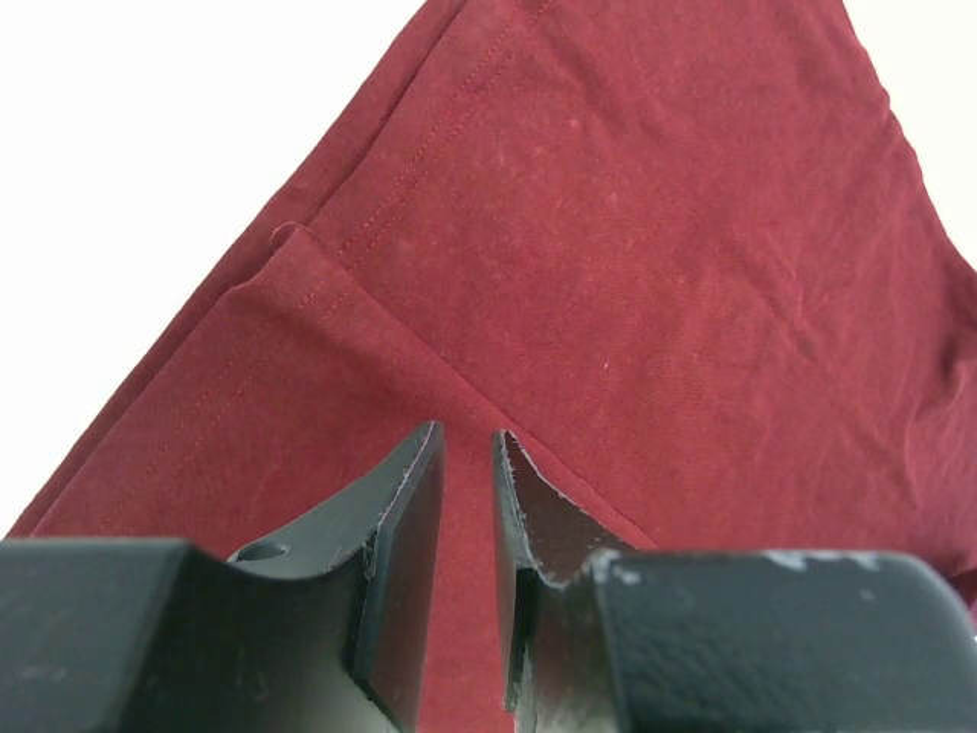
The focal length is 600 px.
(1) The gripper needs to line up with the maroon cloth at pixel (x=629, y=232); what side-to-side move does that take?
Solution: right: 5.9 centimeters
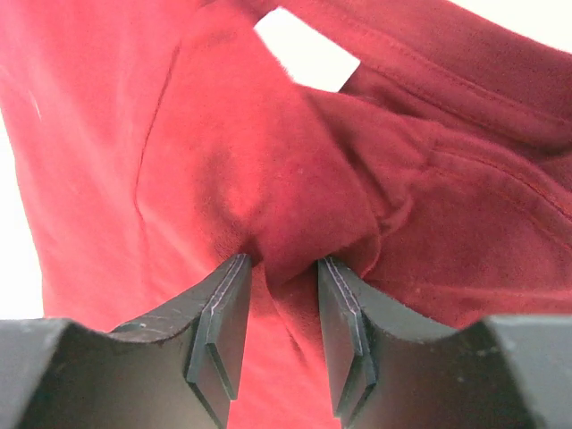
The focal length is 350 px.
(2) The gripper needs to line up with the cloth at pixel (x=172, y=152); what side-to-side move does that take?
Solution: left: 4.4 centimeters
